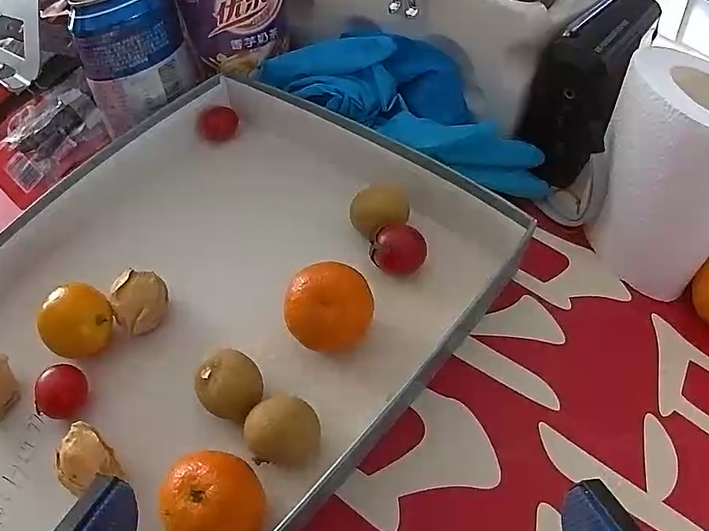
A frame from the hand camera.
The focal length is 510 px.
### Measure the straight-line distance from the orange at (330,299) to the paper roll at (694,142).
They're about 0.159 m apart.

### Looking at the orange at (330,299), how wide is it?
I'd say 0.035 m.

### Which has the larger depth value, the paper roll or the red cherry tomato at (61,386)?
The red cherry tomato lies farther out.

